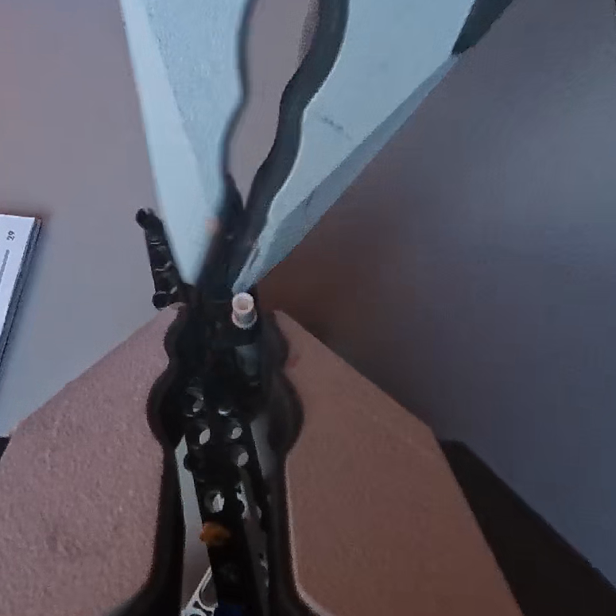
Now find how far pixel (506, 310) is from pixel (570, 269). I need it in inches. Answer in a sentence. The 3D distance between pixel (570, 269) and pixel (506, 310) comes to 1.0 inches.
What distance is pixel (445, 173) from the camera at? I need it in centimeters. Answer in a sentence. Looking through the camera, pixel (445, 173) is about 23.6 centimeters away.
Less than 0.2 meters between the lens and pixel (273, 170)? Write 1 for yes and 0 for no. 1
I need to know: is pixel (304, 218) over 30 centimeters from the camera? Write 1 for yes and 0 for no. 0
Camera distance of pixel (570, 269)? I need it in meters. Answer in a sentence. Pixel (570, 269) has a depth from the camera of 0.220 meters.
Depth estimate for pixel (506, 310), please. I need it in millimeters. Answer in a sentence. Looking through the camera, pixel (506, 310) is about 213 millimeters away.
